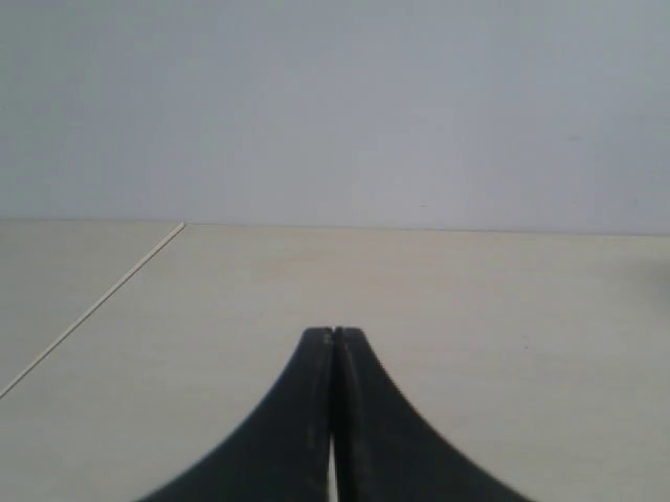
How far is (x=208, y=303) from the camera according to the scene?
54.8 centimetres

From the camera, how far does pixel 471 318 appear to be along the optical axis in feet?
1.63

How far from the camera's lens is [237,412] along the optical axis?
15.79 inches

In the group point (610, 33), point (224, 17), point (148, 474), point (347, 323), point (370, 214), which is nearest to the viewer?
point (148, 474)

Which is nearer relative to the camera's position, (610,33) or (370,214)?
(610,33)

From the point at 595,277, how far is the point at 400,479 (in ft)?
1.84

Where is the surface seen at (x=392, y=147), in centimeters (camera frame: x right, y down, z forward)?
(7.4, -10.0, 64.3)

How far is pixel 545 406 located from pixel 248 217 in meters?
0.46

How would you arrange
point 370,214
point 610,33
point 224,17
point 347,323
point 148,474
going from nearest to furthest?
1. point 148,474
2. point 347,323
3. point 610,33
4. point 224,17
5. point 370,214

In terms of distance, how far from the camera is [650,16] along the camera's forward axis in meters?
0.53

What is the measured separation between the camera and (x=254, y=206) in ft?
2.35

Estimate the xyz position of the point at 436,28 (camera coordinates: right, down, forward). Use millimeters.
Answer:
(113, -219, 571)

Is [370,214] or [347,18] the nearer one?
[347,18]

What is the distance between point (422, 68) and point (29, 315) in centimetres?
50.4

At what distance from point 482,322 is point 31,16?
0.64m

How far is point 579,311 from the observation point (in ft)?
1.64

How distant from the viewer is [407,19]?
0.57 meters

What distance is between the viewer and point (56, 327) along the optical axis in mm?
521

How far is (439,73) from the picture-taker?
592mm

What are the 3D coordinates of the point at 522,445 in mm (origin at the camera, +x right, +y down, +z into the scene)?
(131, 150, 360)

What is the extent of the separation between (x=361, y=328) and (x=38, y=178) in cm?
55.5

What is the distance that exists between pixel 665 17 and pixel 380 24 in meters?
0.29
